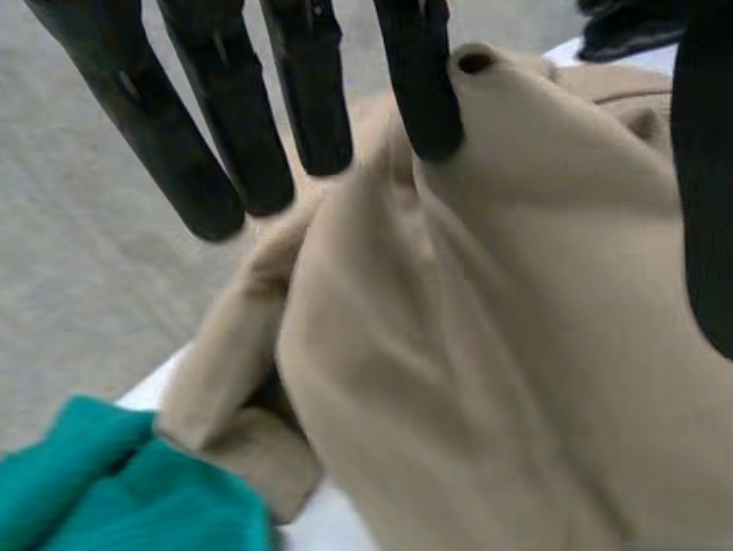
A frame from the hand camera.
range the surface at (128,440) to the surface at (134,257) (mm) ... 368
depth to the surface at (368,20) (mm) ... 800
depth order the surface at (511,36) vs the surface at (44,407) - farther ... surface at (511,36)
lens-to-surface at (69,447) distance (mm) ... 349
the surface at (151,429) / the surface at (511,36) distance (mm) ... 765
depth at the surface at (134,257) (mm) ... 685
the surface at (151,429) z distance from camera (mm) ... 355
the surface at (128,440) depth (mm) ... 350
